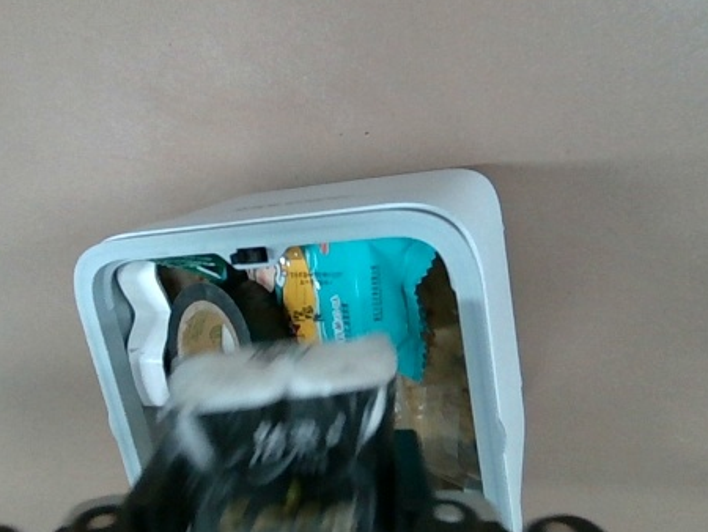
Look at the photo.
Q1. Work out how far pixel (134, 290) is from the camera's viewpoint. (in centimeters)
A1. 23.3 cm

Q2. How far from pixel (134, 290) is pixel (66, 11)? (in centimeters)
A2. 20.1 cm

Q3. Tell me which of pixel (515, 107) and pixel (400, 394) is more distant from the lens.
A3. Pixel (515, 107)

Q4. Please compute the straight-line distance between pixel (232, 199) and pixel (150, 474). (in centimeters)
A4. 21.9 cm

Q5. distance camera pixel (232, 199)
(in centimeters)
A5. 33.4 cm

Q6. i need the depth for pixel (66, 11)
(in centimeters)
A6. 33.4 cm

